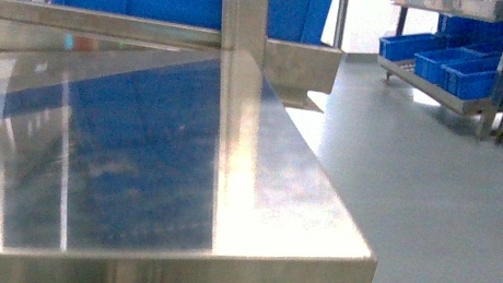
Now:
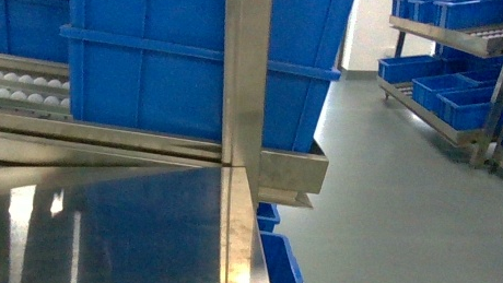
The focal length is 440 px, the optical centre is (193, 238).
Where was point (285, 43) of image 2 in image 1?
out of view
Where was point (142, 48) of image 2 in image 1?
out of view
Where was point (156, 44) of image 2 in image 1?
out of view
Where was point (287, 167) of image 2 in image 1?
[294, 60]
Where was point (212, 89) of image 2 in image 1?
out of view
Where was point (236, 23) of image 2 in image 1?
out of view
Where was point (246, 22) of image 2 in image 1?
out of view
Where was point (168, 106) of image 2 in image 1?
out of view
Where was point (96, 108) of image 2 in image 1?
out of view
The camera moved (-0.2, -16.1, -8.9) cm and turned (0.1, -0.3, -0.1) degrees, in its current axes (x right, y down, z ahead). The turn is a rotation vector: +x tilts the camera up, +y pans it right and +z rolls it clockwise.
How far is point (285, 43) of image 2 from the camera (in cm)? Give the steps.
Same point in image 1: out of view, so can't triangulate
Estimated depth ≈ 72.4 cm
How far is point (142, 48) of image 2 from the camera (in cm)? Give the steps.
Same point in image 1: out of view, so can't triangulate
Estimated depth ≈ 73.2 cm
